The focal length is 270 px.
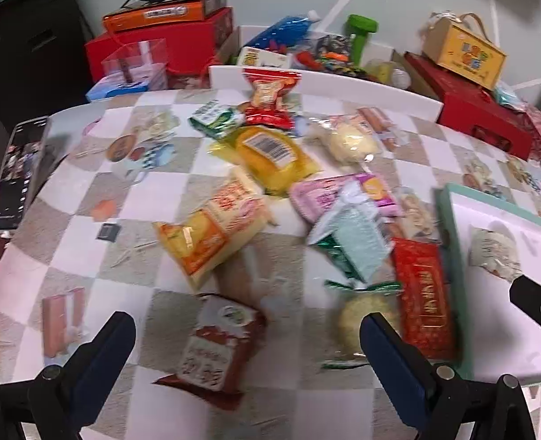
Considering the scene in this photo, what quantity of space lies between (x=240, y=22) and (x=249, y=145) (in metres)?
0.549

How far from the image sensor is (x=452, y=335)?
0.188m

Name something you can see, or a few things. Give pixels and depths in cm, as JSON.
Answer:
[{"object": "yellow-orange packet", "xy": [212, 228], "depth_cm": 20.7}, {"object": "phone", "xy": [18, 172], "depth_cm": 23.5}, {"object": "brown-red packet", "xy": [214, 348], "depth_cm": 16.5}, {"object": "checkered table", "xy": [141, 403], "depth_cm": 15.3}, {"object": "red packet", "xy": [423, 301], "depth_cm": 20.6}]

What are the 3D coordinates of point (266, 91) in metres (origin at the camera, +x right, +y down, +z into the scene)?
(-0.002, -0.153, 0.302)

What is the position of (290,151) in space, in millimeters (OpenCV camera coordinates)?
(19, -64, 249)

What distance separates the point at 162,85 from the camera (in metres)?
0.486

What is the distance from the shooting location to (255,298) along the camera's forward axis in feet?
0.698

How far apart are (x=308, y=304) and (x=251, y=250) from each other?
2.69 inches

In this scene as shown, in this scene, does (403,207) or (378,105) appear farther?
(378,105)

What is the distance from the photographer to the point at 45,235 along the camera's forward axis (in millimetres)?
217

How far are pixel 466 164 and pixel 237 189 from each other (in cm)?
36.5

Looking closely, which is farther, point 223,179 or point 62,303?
point 223,179

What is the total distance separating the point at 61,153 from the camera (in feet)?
1.020

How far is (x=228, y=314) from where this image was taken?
0.587ft

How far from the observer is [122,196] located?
0.265 meters

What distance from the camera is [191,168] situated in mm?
293

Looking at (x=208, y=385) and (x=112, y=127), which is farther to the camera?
(x=112, y=127)
